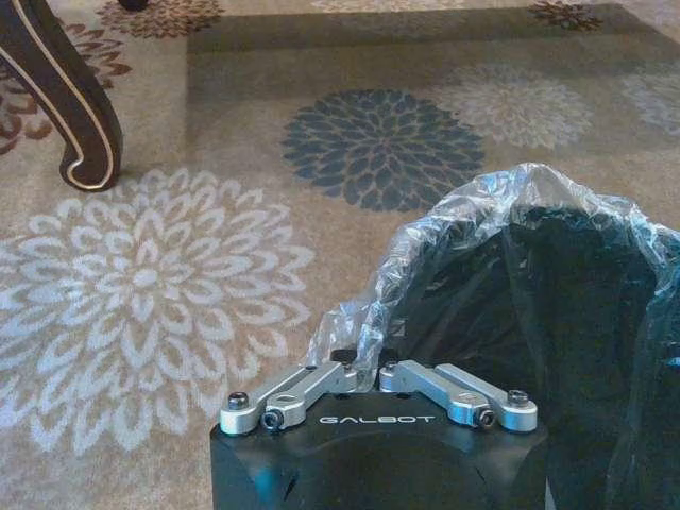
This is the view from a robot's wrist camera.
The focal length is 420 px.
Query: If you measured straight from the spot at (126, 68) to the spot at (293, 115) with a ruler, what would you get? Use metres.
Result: around 0.397m
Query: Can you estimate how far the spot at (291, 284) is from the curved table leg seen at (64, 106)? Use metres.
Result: around 0.384m
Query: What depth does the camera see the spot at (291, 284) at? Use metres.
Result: around 0.574m
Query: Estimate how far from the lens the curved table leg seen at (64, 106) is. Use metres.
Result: around 0.553m
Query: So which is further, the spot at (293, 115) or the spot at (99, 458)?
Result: the spot at (293, 115)
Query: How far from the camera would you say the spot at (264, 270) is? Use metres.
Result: around 0.586m
